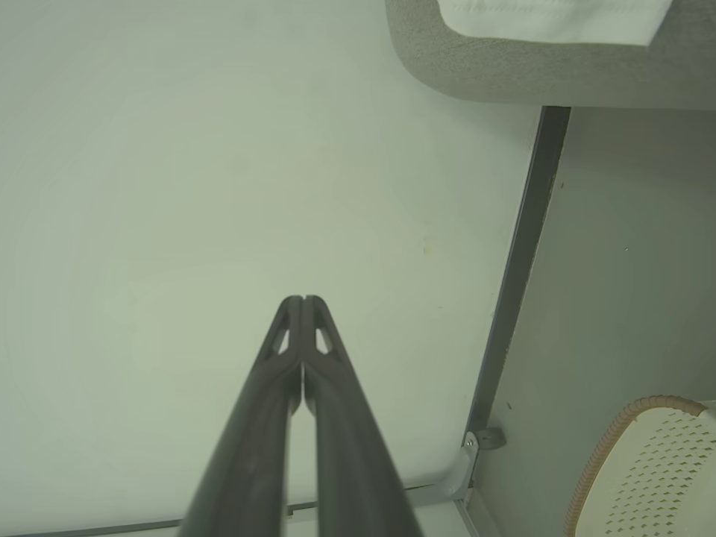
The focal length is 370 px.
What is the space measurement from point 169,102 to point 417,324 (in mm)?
441

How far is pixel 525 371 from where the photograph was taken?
0.607 metres

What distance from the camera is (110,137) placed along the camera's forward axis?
0.347 metres

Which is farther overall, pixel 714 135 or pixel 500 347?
pixel 500 347

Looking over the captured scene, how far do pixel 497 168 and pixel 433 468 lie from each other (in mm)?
591

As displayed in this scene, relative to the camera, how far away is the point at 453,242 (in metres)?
0.527

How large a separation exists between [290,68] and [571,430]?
594mm

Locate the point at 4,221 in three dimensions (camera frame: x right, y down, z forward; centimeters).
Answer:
(-38.4, -5.1, 34.6)

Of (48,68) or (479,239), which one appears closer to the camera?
(48,68)

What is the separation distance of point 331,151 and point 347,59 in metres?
0.096

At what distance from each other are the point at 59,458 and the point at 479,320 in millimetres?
684

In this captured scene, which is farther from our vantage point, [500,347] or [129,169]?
[500,347]

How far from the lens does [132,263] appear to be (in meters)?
0.407

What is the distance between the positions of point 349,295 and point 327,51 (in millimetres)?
301

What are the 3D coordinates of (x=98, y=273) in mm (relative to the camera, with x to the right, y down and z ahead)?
(-309, 6, 399)

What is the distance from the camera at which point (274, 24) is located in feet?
1.150

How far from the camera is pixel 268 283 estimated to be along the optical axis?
470mm

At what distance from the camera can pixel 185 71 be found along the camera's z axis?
0.343 meters

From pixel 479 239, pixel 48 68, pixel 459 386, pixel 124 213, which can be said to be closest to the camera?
pixel 48 68

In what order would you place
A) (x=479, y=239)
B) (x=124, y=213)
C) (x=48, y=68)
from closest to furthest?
1. (x=48, y=68)
2. (x=124, y=213)
3. (x=479, y=239)

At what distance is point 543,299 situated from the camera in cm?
56.5

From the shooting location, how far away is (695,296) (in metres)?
0.373

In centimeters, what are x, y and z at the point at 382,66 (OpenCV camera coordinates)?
(2.6, -22.0, 40.0)
